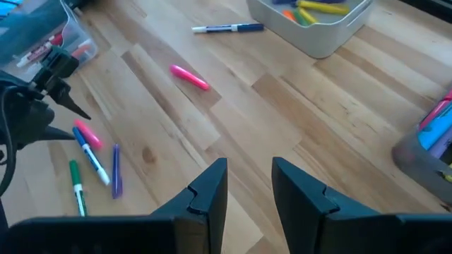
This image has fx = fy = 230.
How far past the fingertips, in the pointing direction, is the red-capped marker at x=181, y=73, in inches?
Approximately 12.4 in.
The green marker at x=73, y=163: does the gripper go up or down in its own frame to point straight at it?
Down.
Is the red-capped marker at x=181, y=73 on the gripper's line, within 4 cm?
No.
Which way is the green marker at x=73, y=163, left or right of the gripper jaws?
Left.
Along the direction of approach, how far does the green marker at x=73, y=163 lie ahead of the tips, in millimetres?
Approximately 243 mm.
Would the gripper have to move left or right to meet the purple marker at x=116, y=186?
Left.
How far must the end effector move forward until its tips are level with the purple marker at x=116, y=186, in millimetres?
Approximately 202 mm.
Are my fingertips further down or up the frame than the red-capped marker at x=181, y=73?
Down.
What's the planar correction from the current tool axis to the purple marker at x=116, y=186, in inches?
Left 7.4 in and down 6.1 in.
